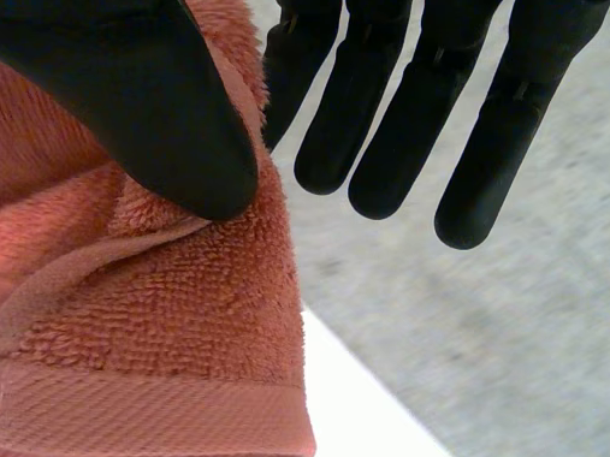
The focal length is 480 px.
So which is further, the surface at (564, 208) or the surface at (305, 302)?
=> the surface at (305, 302)
Distance of the surface at (480, 453) relative to the surface at (588, 231)? Roughly is fine.
=> 321 millimeters
which of the surface at (588, 231) and the surface at (332, 358) does the camera see from farther away
=> the surface at (332, 358)
What is the depth value of the surface at (459, 367)? Roughly is fine.
=> 616 millimeters
If you stretched a string from the surface at (332, 358) straight to the surface at (305, 302), how long would it be? Roughly is fine.
=> 100 millimeters
How far is it from the surface at (575, 292) over to the surface at (564, 208)? Roughly is fine.
=> 101 millimeters
From the viewpoint of this shot, is the surface at (480, 453) under 1300 millimeters away? Write 1 for yes and 0 for no.
=> 1
